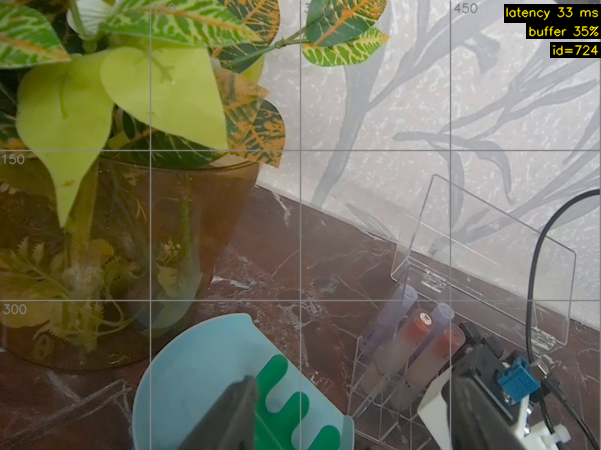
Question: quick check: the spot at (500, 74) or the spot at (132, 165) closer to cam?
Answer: the spot at (132, 165)

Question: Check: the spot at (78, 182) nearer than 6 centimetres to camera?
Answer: no

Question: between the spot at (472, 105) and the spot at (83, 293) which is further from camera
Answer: the spot at (472, 105)

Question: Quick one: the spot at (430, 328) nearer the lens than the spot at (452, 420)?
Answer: no

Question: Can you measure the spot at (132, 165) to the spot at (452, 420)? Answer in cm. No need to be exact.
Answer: 17 centimetres

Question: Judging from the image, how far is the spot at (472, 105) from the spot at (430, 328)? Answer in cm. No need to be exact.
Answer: 31 centimetres

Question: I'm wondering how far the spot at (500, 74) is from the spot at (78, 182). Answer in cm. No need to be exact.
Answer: 47 centimetres

